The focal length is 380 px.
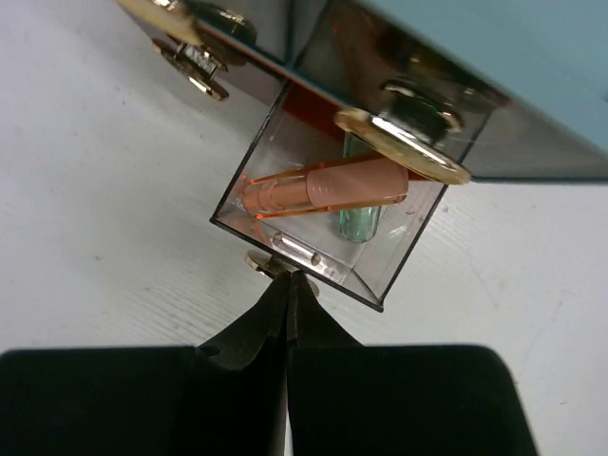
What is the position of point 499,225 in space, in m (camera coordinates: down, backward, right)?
(-0.003, -0.228, 0.118)

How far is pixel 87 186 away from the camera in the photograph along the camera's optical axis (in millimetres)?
207

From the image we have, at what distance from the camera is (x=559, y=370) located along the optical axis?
0.797 ft

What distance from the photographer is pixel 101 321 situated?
0.22 m

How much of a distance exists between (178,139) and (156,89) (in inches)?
1.13

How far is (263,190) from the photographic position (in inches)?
7.58

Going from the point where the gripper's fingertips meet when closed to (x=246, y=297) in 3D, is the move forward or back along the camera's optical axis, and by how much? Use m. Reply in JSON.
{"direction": "forward", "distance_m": 0.073}

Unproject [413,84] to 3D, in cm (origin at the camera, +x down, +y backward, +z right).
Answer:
(-3.5, -9.0, 2.6)

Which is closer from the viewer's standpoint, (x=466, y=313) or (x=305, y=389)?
(x=305, y=389)

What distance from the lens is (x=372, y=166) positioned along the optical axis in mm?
167

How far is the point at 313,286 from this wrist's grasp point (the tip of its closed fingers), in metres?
0.07

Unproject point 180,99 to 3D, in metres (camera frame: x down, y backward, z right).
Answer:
(-0.072, -0.205, -0.069)

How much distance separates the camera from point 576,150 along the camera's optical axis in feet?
0.25

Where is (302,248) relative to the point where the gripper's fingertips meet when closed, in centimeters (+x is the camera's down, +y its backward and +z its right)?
(-0.9, -6.7, 0.3)

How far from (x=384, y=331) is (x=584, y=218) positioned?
0.14 m

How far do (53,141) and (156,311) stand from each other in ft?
0.36

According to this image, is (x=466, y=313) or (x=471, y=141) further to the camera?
(x=466, y=313)

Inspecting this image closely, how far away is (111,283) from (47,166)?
0.240 feet

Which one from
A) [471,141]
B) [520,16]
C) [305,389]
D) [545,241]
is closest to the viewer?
[305,389]

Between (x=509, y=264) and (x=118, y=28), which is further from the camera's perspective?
(x=509, y=264)

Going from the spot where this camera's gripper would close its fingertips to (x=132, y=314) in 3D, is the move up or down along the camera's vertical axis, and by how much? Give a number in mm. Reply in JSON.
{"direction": "down", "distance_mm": 30}

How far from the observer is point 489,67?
0.225ft

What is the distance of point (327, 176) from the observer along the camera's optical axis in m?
0.17

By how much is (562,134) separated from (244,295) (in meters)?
0.18

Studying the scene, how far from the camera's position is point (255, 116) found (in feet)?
0.69

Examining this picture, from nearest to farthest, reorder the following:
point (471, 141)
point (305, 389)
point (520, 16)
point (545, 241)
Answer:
point (305, 389) → point (520, 16) → point (471, 141) → point (545, 241)
